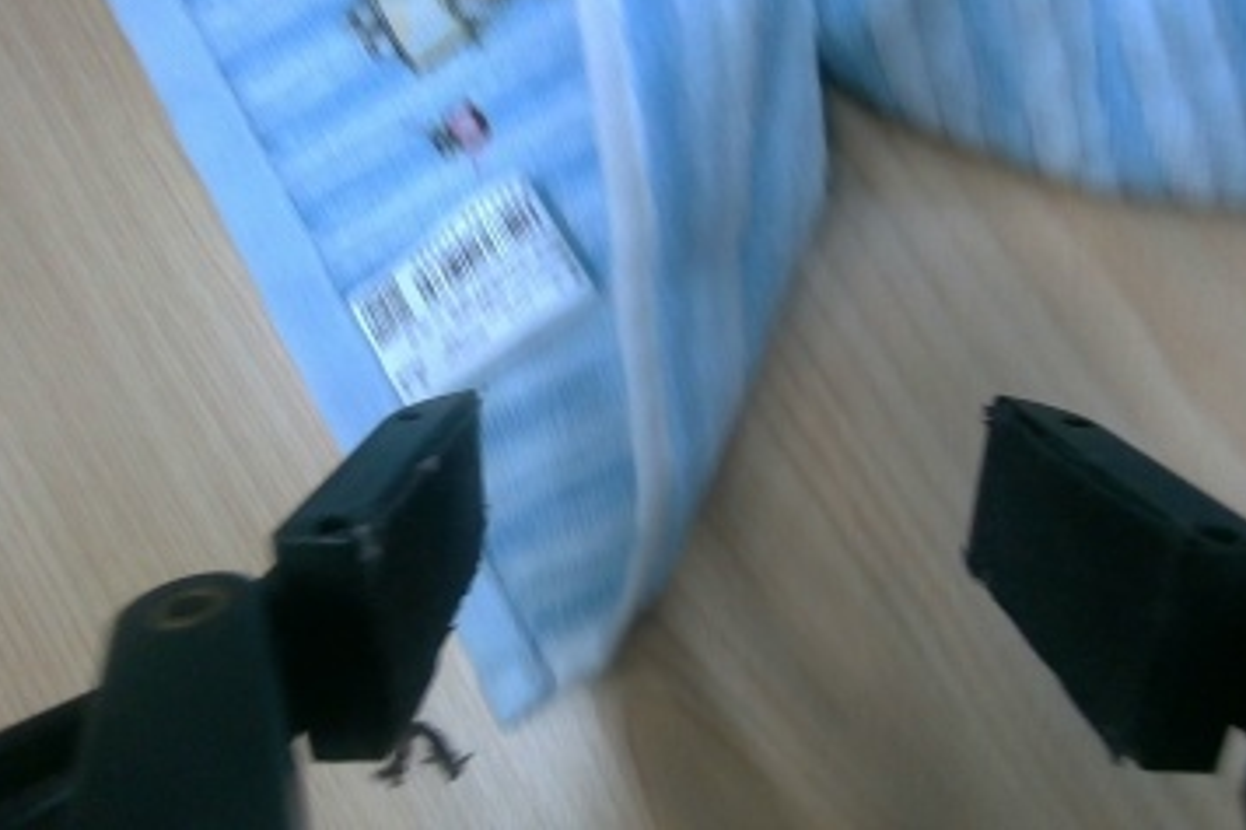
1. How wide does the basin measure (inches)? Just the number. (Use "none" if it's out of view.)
none
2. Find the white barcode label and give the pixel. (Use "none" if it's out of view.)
(470,285)
